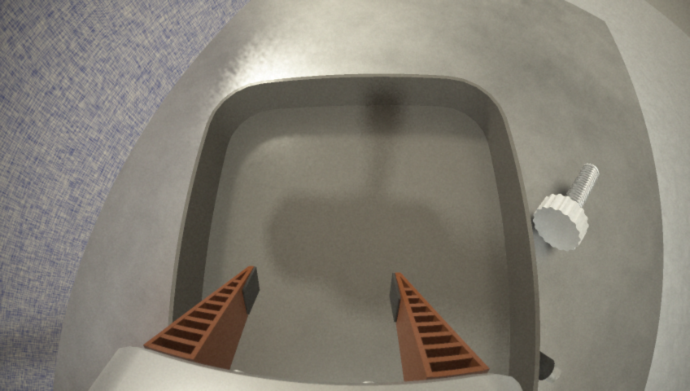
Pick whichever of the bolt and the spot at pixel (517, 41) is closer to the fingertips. The bolt.
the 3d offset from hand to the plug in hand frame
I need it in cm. Right by 16.5 cm, down by 8.7 cm, back by 1.4 cm.
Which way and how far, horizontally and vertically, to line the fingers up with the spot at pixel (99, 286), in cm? Left by 25.7 cm, down by 7.9 cm.
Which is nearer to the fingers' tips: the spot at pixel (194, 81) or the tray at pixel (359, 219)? The tray.
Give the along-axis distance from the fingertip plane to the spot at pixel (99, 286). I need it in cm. 5.7 cm.
